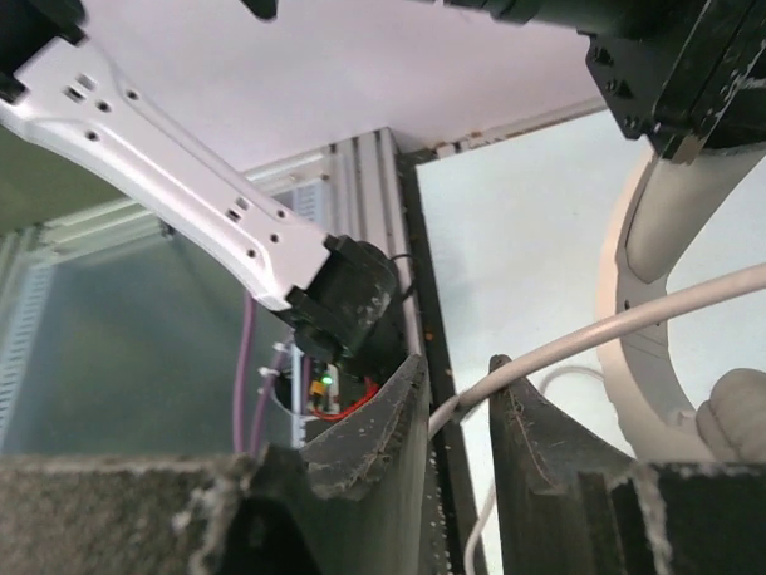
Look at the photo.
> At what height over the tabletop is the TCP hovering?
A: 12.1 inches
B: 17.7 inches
A: 12.1 inches
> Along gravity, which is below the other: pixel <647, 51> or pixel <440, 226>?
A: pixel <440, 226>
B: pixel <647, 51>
A: pixel <440, 226>
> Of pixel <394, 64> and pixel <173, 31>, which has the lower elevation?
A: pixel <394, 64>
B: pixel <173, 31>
A: pixel <394, 64>
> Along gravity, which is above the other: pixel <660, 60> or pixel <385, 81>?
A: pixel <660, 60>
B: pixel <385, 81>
A: pixel <660, 60>
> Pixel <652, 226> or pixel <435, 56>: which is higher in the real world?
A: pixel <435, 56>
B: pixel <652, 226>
B: pixel <652, 226>
